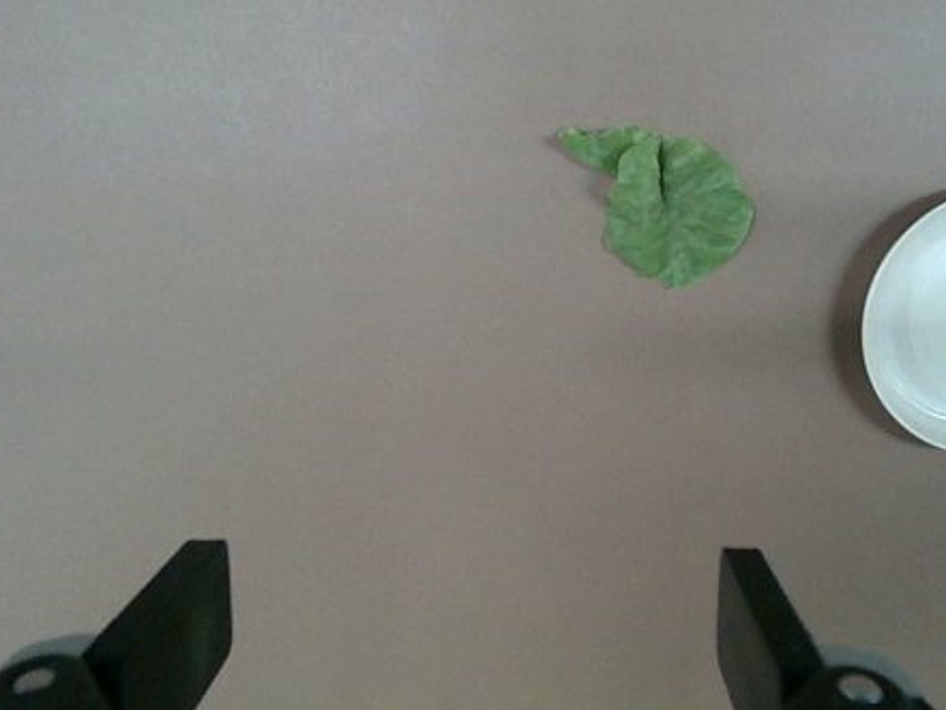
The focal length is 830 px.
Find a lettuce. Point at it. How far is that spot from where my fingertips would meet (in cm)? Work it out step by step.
Where the fingertips would meet: at (475, 589), depth ≈ 16.4 cm
Lettuce: at (668, 202), depth ≈ 59.6 cm
Ahead = object depth − fingertip depth = 59.6 − 16.4 = 43.2 cm
Right of the fingertips ≈ 11.1 cm
Down from the fingertips ≈ -11.4 cm
Total distance = √(ahead² + right² + down²) = √(43.2² + 11.1² + (-11.4)²) = 46.0 cm
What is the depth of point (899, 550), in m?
0.648
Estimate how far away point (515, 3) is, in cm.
57.9
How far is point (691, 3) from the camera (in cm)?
57.8
